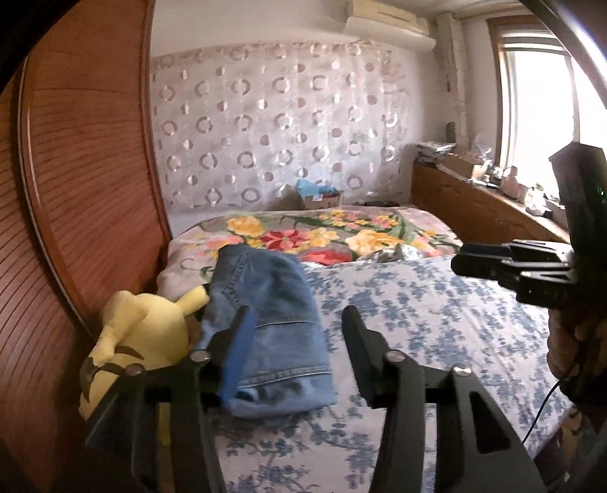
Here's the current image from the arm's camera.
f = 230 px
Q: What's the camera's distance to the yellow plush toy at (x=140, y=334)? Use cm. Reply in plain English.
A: Its depth is about 38.4cm.
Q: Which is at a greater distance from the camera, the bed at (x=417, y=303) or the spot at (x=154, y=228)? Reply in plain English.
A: The spot at (x=154, y=228) is further.
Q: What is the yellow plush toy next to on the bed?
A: The yellow plush toy is next to the folded denim.
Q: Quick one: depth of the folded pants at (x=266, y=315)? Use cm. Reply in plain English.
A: Roughly 29.5cm.
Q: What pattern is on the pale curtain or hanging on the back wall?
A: It has a pattern of rings and dots.
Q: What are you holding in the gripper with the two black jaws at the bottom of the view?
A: Nothing
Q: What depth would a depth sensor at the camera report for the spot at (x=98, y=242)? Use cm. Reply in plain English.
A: Estimated at 52.4cm.
